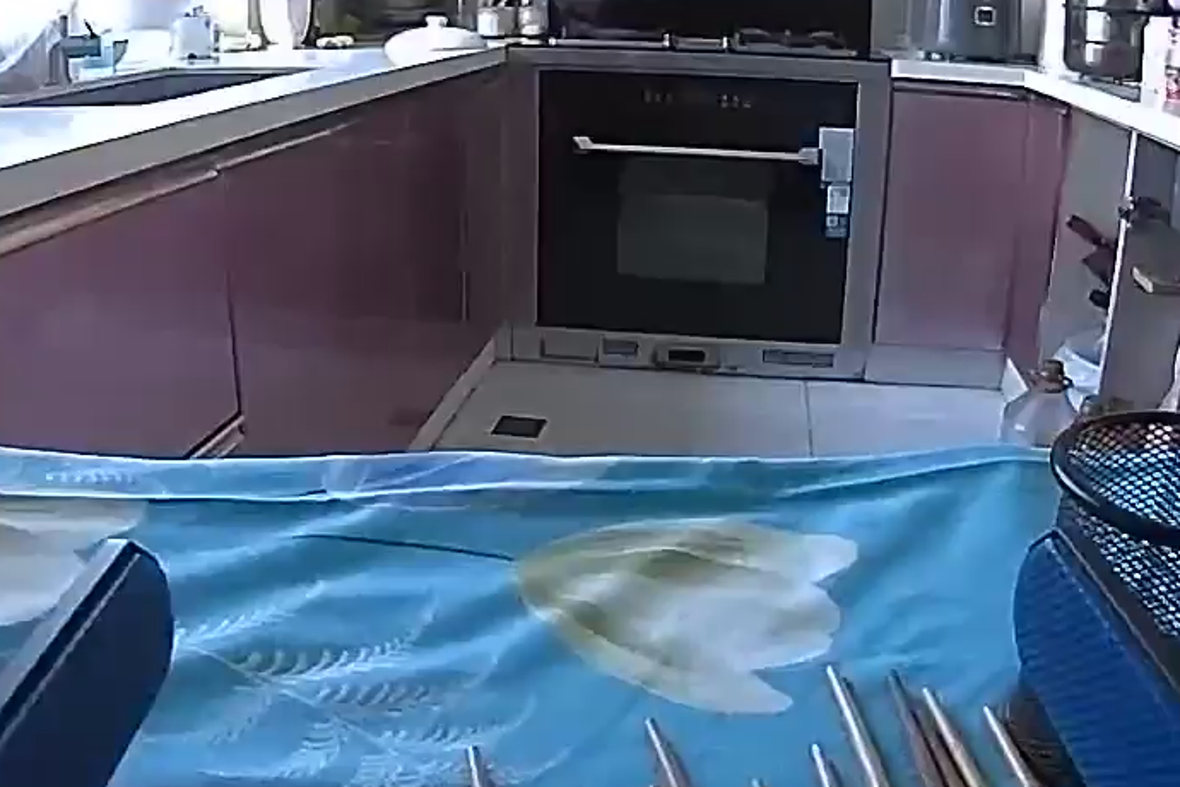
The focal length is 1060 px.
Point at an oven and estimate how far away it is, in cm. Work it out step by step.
Pixel: (708, 197)
Edges: (538, 197), (877, 223)
Size in pixels = √((877 − 538)² + (223 − 197)²) = 340 px
Physical size ≈ 81.9 cm
Depth = focal length × physical size / size in pixels = 1060 × 81.9 / 340 = 255.3 cm
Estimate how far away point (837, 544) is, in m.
0.415
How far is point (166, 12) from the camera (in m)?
1.908
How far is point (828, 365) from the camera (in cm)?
255.5
